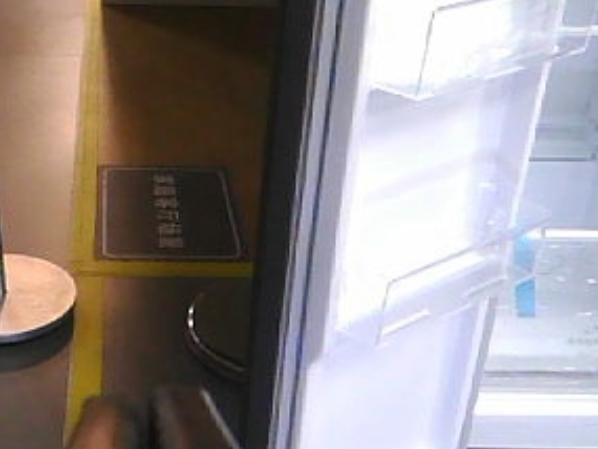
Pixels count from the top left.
(1) Pixel x=531, y=118 vs pixel x=565, y=122, which is nearer the lens?
Solution: pixel x=531, y=118
